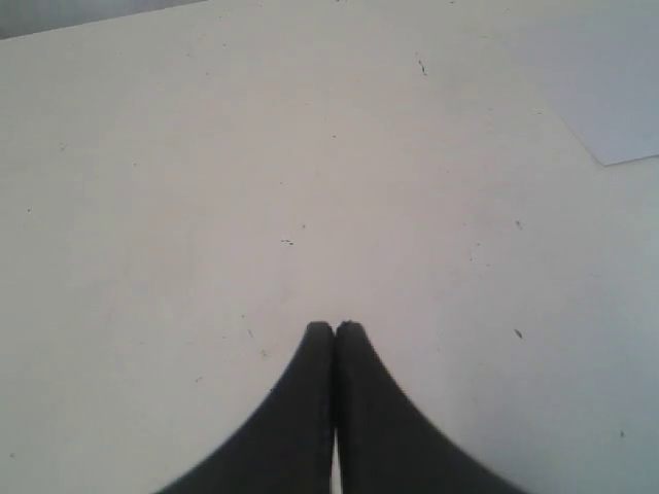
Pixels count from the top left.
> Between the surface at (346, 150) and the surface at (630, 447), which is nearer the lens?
the surface at (630, 447)
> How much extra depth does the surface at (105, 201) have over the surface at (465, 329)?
0.129 metres
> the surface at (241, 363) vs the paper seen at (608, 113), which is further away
the paper seen at (608, 113)
